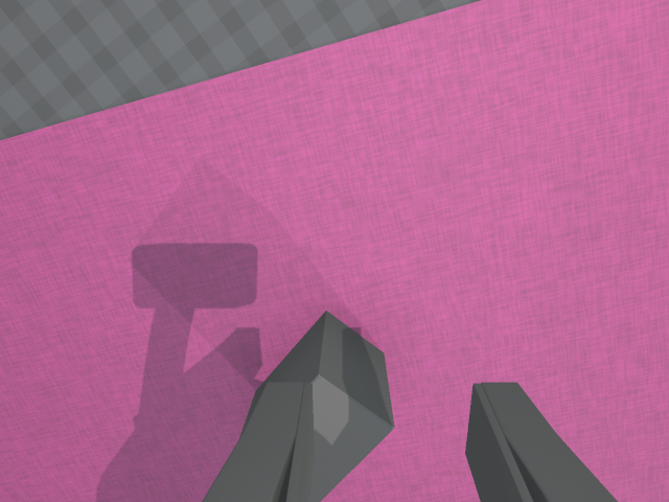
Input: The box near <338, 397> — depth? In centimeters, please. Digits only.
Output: 19.5
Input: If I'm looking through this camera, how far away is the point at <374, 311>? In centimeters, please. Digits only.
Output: 25.6
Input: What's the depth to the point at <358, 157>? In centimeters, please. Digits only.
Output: 23.1
